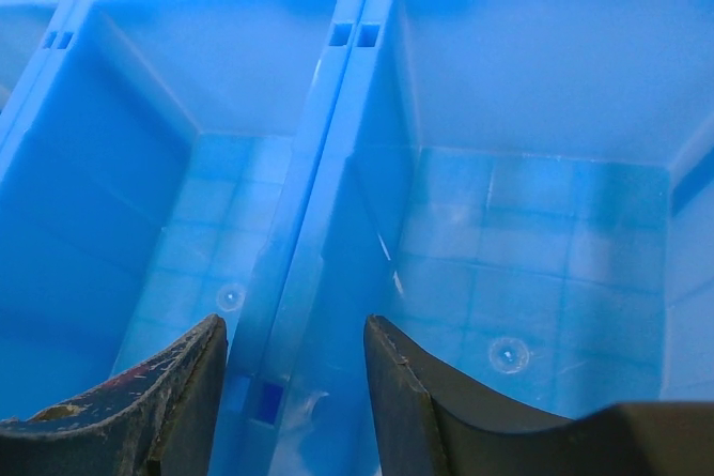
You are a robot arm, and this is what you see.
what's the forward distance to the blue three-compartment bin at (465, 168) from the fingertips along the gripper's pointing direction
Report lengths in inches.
4.9 inches
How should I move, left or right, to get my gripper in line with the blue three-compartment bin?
Right
